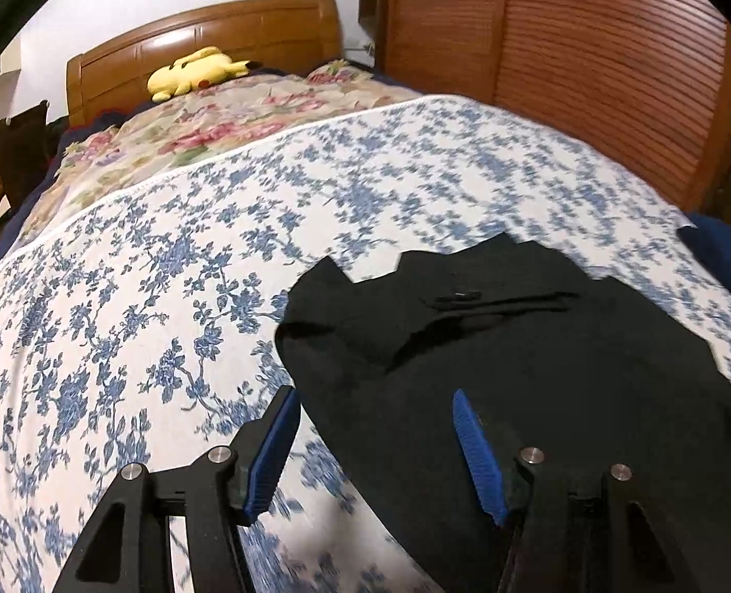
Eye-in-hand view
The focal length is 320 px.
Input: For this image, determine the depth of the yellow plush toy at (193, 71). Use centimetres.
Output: 94.7 cm
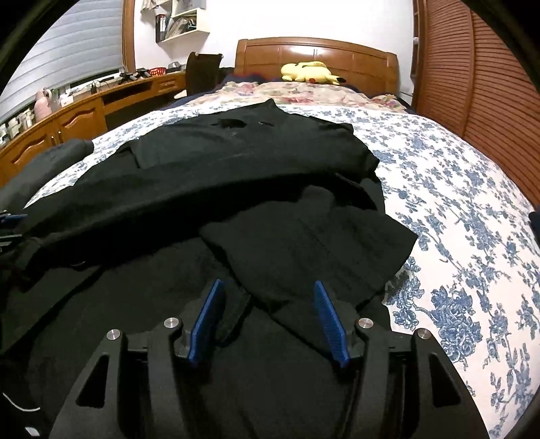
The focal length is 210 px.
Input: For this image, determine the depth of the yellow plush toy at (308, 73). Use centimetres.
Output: 121.5 cm
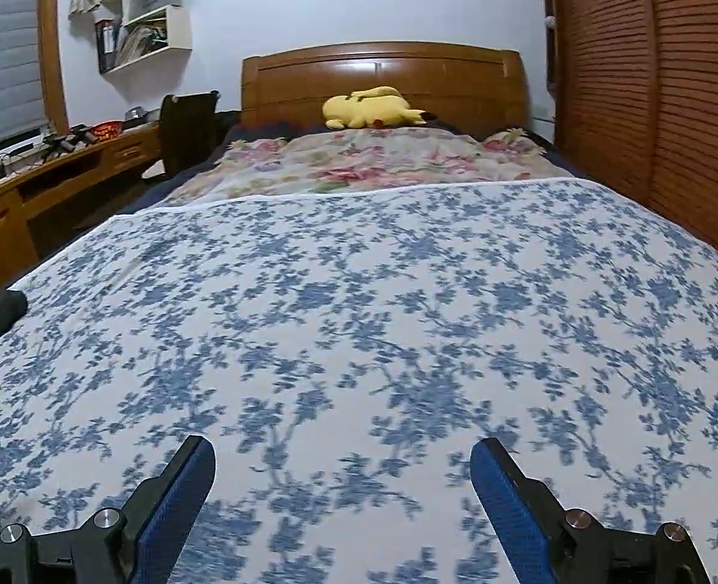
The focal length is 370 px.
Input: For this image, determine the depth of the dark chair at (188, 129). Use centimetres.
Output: 135.6 cm
